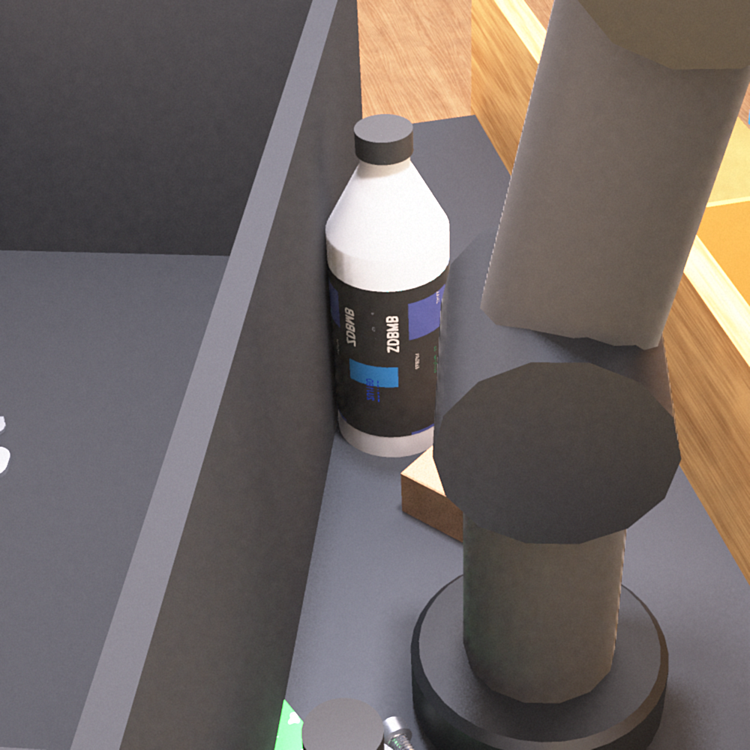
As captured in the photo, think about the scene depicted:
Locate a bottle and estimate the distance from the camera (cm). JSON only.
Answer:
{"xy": [386, 293], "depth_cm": 75.4}

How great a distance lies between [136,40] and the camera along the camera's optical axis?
896 millimetres

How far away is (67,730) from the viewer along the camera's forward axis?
677 mm

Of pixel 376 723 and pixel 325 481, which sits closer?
pixel 376 723

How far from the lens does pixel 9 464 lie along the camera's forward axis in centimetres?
82.7

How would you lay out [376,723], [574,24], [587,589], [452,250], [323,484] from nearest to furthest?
[574,24] → [376,723] → [587,589] → [323,484] → [452,250]

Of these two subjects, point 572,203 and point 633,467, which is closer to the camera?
point 572,203

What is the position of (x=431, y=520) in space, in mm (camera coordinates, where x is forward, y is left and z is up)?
(776, -31, -79)

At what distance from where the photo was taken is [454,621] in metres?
0.679

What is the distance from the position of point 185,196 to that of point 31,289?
12.1cm

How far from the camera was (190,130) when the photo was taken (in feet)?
3.058

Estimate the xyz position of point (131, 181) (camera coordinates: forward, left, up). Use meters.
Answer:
(0.960, 0.162, 0.129)

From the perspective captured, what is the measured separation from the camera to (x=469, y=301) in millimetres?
557

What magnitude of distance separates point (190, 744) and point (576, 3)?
0.276 meters

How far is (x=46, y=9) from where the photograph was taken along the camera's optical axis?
889 millimetres

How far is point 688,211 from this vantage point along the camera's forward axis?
489 millimetres

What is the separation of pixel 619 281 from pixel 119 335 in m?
0.491

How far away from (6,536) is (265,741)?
0.220 metres
